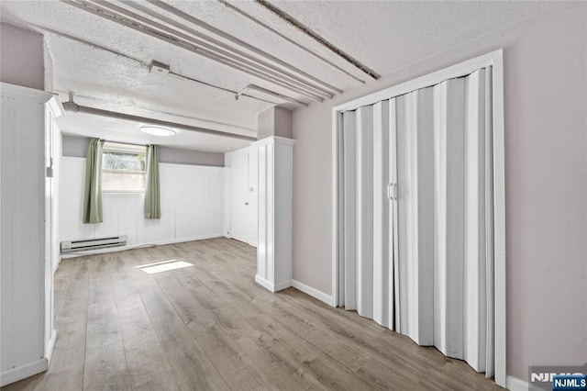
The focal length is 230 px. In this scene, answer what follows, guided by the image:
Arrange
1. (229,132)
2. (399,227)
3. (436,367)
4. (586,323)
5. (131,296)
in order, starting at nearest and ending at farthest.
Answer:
(586,323)
(436,367)
(399,227)
(131,296)
(229,132)

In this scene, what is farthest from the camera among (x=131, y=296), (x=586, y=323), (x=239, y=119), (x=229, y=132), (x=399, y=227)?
(x=229, y=132)

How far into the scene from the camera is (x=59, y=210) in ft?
14.0

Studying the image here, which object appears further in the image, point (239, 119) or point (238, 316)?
point (239, 119)

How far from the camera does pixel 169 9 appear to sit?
4.45 feet

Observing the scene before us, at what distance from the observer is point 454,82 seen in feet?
5.71

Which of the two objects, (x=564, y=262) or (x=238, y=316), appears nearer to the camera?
(x=564, y=262)

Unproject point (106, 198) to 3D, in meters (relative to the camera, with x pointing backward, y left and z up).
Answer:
(-4.88, 3.95, -0.07)

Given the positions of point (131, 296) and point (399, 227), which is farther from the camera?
point (131, 296)

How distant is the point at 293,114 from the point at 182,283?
280 cm

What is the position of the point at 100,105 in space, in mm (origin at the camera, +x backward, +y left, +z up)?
(-2941, 2464, 1153)

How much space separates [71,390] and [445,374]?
2.48 m

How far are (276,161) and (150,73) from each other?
5.08ft

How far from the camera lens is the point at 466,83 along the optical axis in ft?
5.61

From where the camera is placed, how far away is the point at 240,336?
2.04 metres

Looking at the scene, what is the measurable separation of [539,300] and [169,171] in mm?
6301

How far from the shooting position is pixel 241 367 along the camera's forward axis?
1.68 meters

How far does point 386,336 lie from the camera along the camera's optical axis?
80.4 inches

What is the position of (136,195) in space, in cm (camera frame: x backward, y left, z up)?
(-524, 357, -1)

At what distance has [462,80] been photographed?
1720mm

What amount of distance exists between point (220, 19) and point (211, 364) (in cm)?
237

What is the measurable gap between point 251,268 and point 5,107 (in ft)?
10.5

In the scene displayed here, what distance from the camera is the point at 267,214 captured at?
3078 mm
